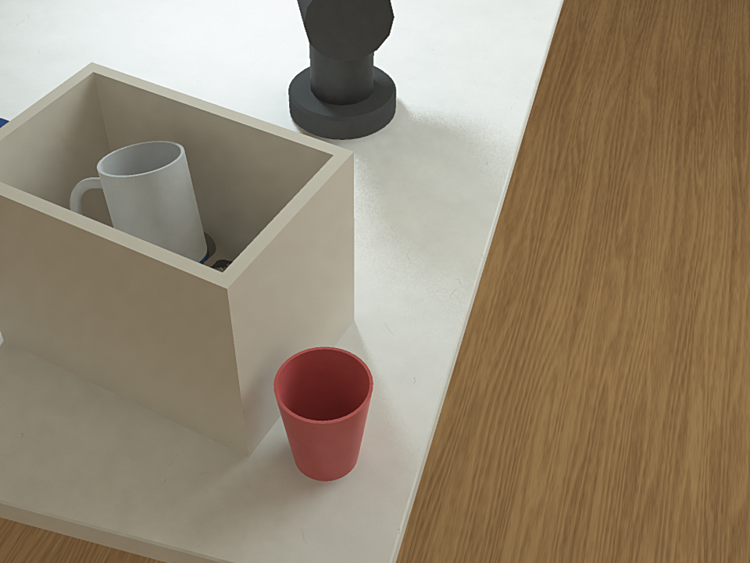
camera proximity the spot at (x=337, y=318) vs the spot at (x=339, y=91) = the spot at (x=337, y=318)
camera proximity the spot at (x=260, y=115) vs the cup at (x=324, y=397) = the cup at (x=324, y=397)
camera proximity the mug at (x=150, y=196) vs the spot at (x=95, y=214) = the mug at (x=150, y=196)
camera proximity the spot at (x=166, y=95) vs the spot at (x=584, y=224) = the spot at (x=166, y=95)
